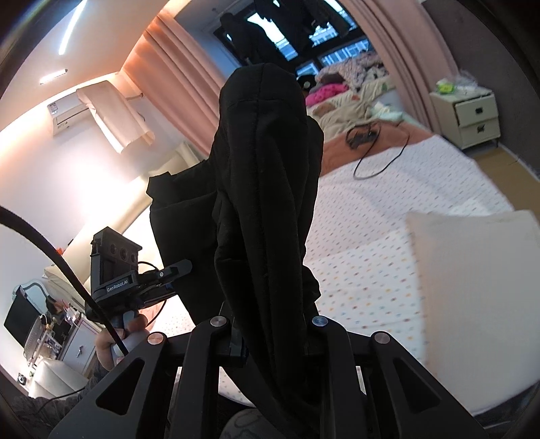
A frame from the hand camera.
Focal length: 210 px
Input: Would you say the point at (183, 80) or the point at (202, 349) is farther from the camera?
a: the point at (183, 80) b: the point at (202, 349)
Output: a
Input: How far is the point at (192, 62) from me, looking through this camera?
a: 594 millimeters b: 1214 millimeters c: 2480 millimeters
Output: b
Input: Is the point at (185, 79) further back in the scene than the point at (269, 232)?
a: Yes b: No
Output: a
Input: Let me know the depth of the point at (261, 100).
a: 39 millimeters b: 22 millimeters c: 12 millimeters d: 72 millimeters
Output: d
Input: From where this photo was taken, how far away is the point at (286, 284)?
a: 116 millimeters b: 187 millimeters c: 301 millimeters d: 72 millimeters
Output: d
